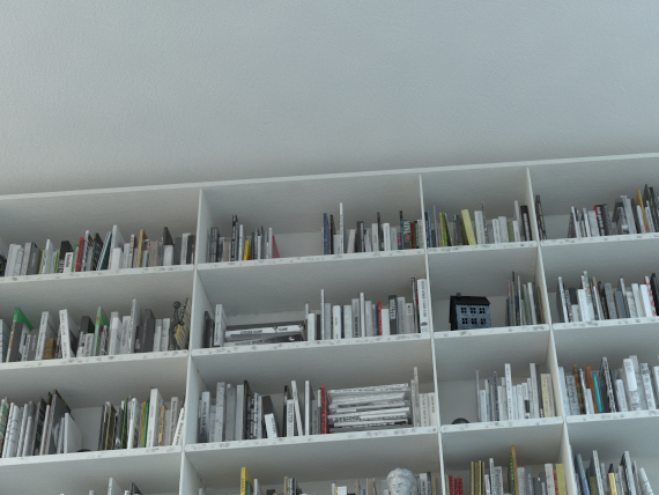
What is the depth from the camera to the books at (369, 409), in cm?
364.9
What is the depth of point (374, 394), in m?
3.681
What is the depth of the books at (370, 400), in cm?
366.8
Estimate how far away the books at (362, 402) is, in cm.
365.5
